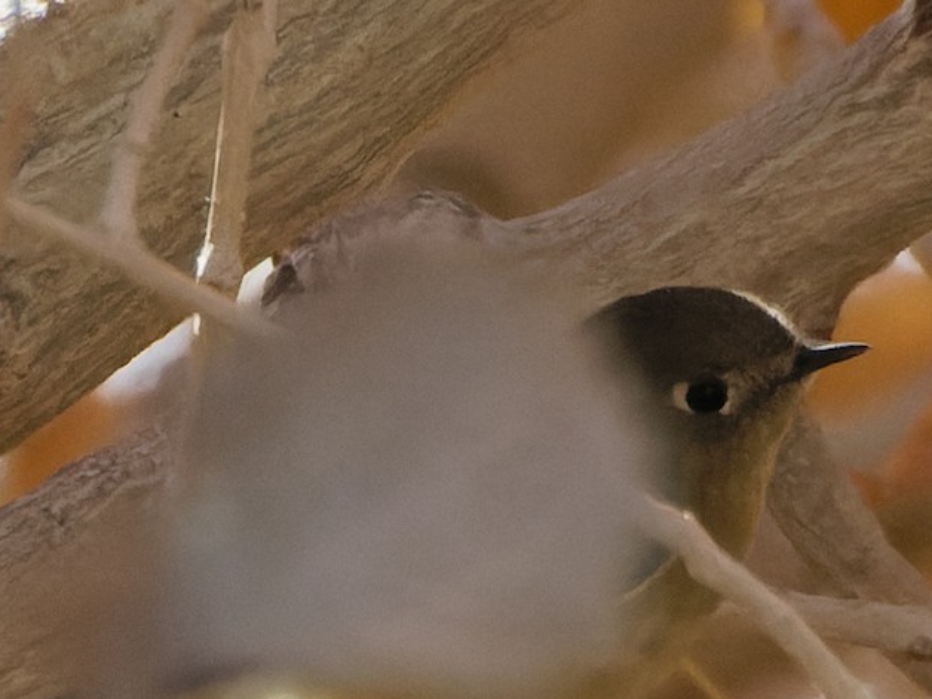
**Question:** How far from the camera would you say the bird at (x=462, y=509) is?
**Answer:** roughly 0.269 m

